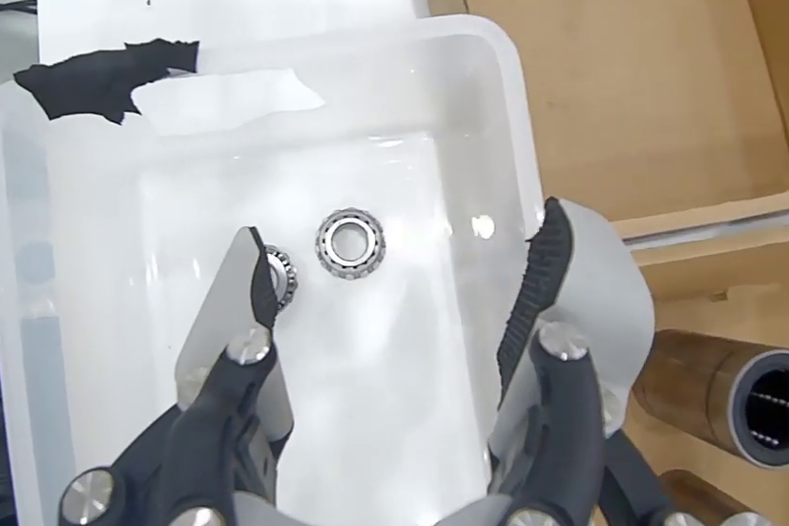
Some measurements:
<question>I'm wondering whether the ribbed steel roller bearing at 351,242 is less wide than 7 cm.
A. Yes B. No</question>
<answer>A</answer>
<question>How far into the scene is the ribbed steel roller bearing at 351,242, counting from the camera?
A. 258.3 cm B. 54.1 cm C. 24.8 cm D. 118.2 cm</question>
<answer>C</answer>
